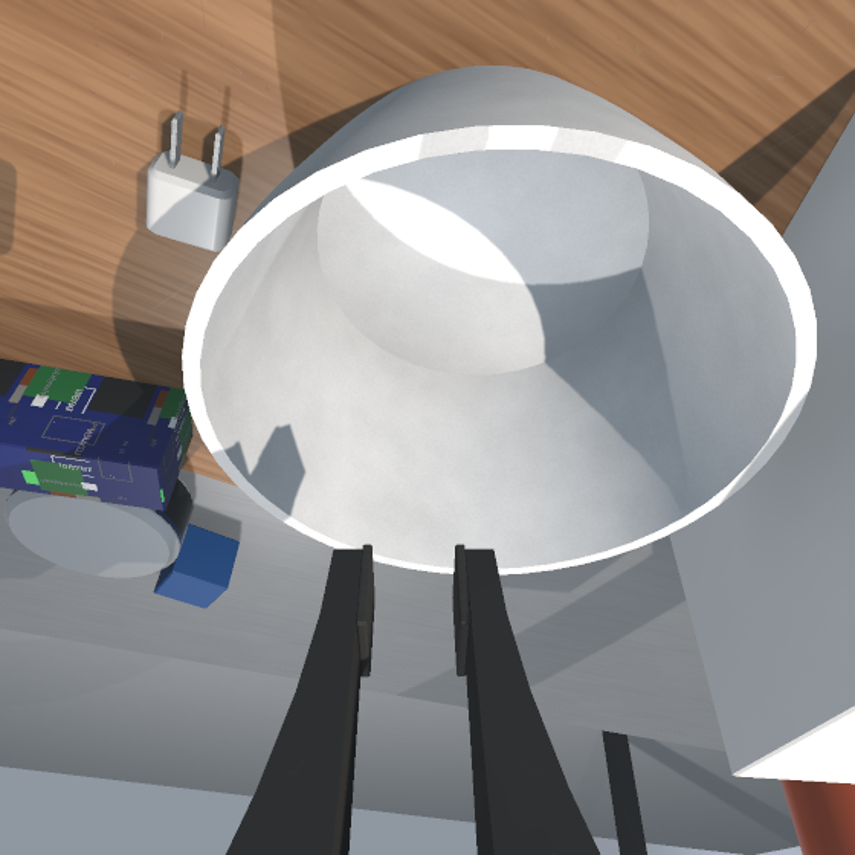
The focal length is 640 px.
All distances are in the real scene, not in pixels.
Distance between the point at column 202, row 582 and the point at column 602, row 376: 25.2 cm
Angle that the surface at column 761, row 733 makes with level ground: 90°
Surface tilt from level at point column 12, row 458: 0°
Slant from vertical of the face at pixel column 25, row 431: 0°
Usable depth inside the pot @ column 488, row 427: 8.4 cm
